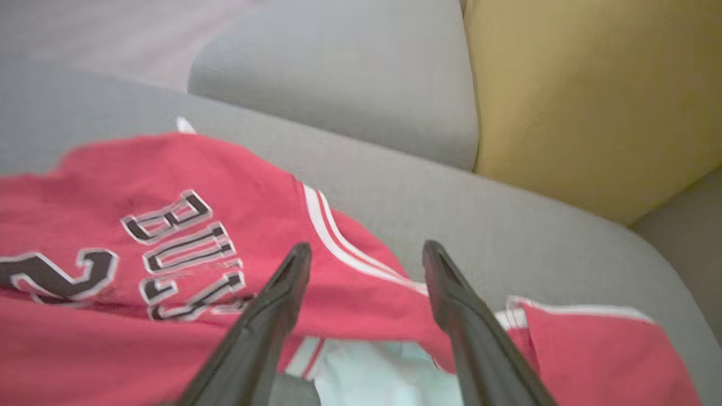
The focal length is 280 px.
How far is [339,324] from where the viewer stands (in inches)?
6.38

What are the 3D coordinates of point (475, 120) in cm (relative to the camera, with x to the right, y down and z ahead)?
(23.1, -21.2, 55.6)

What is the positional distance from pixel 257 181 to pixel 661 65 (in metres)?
0.489

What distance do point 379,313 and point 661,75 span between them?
0.463 m

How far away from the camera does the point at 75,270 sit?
0.175 metres

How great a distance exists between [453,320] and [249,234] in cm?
16.9

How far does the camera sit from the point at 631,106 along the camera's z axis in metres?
0.356

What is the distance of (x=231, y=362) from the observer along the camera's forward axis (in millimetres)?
62

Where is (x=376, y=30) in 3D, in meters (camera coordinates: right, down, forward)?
(0.037, -0.464, 0.654)

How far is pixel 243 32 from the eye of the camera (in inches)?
21.36

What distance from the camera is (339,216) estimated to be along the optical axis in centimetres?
21.2

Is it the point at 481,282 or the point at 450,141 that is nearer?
the point at 481,282

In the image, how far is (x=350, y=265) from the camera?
18.3 centimetres

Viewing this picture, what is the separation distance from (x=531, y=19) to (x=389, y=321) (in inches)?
25.69

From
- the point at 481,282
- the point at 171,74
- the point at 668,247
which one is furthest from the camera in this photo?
the point at 171,74

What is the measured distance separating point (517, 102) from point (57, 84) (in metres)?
0.657

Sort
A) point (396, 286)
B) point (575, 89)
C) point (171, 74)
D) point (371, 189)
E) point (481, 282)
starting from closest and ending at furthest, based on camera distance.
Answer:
point (396, 286) → point (481, 282) → point (371, 189) → point (575, 89) → point (171, 74)

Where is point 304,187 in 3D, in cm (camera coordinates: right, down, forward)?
(-4.3, -2.9, 21.0)

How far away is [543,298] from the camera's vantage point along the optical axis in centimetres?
26.2

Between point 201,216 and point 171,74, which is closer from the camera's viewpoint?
point 201,216

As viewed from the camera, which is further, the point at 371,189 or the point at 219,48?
the point at 219,48

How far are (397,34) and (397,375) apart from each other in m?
0.754

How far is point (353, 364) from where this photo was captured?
0.626 feet
